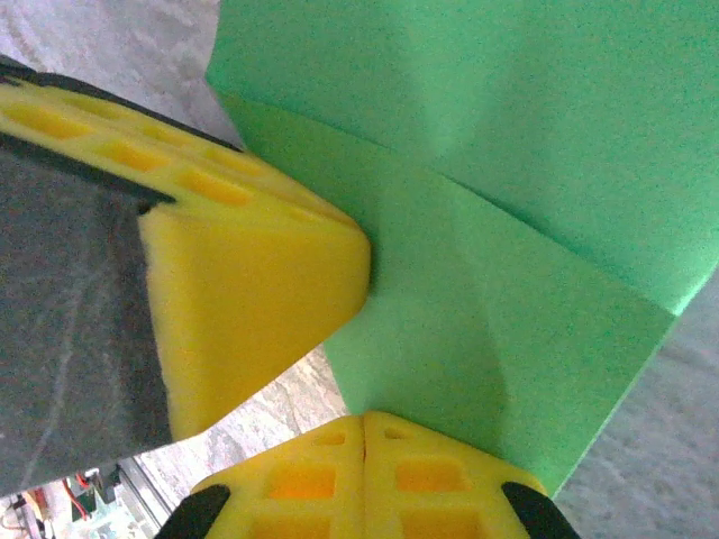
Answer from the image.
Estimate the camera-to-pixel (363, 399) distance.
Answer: 3.7 inches.
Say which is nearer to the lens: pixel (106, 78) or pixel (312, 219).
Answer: Pixel (312, 219).
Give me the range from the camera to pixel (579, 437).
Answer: 2.4 inches.
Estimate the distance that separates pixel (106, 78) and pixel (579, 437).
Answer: 6.5 inches.
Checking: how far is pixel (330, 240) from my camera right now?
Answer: 2.7 inches.
